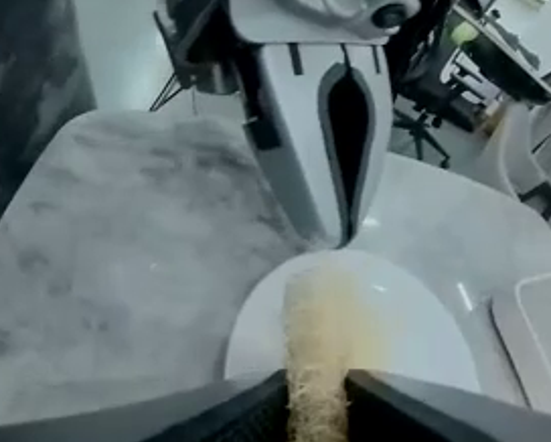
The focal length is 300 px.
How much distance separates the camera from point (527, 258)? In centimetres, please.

Roughly 28.8 cm from the viewpoint.

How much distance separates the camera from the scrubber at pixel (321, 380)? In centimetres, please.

Roughly 10.1 cm from the viewpoint.

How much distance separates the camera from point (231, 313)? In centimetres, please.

Roughly 15.1 cm from the viewpoint.

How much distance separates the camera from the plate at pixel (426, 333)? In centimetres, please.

Roughly 16.9 cm from the viewpoint.

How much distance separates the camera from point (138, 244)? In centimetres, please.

Roughly 15.7 cm from the viewpoint.

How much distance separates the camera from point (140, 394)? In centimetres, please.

Roughly 11.6 cm from the viewpoint.

